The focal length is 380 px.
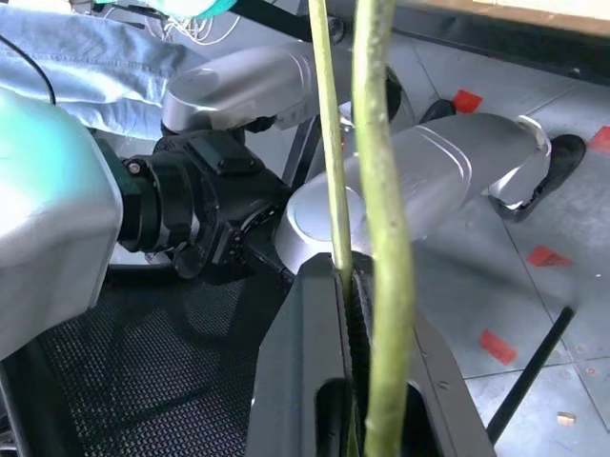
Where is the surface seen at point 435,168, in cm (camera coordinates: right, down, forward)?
(10.7, -4.8, 29.9)

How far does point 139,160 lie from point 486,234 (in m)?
0.685

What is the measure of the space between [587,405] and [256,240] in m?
0.769

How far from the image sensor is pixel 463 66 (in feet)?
2.382

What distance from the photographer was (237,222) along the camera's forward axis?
262 millimetres

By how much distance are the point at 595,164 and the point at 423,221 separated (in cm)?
53.1

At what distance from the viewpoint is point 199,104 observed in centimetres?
33.8

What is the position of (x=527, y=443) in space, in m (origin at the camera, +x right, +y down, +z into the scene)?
(0.467, 0.441, 0.765)

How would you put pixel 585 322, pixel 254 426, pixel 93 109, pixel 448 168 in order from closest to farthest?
pixel 254 426
pixel 448 168
pixel 585 322
pixel 93 109

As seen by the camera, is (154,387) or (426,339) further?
(154,387)

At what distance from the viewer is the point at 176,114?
345 mm

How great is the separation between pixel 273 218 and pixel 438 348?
217mm

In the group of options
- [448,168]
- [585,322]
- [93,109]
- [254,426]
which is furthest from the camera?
[93,109]

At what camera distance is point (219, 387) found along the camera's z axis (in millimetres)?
346

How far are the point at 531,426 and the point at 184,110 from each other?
86.9 cm

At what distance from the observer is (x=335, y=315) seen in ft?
0.232

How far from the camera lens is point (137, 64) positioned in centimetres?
89.3

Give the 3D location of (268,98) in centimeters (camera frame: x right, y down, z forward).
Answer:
(-3.1, -12.8, 36.9)

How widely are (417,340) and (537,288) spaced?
762mm

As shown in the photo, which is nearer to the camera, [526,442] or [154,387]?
[154,387]

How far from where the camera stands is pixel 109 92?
91.5 cm

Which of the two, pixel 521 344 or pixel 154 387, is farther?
pixel 521 344

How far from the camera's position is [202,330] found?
0.397 meters
